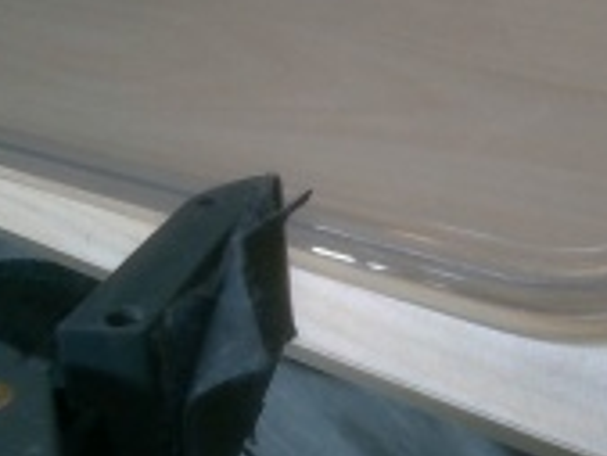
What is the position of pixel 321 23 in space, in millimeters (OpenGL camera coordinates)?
(5, 57, -219)

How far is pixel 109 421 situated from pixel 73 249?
15.1cm

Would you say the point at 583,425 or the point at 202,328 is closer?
the point at 202,328

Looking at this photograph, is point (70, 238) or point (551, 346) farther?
point (70, 238)

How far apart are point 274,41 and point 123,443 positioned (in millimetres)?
167

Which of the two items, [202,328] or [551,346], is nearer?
[202,328]

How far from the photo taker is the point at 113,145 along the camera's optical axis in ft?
0.761

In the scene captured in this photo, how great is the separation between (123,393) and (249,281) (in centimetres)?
1.9

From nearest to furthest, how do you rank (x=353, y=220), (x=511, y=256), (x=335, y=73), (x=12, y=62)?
(x=511, y=256), (x=353, y=220), (x=335, y=73), (x=12, y=62)

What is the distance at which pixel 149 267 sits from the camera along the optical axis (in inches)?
3.18

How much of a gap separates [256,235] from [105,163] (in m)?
0.148

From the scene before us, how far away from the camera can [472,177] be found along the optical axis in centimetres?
17.0

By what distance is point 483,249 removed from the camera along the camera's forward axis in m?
0.160

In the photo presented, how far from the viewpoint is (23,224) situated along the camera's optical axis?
0.763 ft

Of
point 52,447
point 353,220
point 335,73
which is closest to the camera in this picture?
point 52,447

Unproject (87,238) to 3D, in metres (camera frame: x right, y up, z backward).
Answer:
(-0.053, -0.002, -0.217)

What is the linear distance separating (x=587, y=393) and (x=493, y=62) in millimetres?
85

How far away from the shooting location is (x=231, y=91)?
0.221m

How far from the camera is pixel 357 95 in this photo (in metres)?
0.199

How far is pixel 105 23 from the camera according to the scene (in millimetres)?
266

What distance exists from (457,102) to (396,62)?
2.4 centimetres

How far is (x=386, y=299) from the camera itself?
0.543 ft

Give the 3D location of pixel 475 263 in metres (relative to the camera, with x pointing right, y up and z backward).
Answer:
(0.036, -0.008, -0.159)
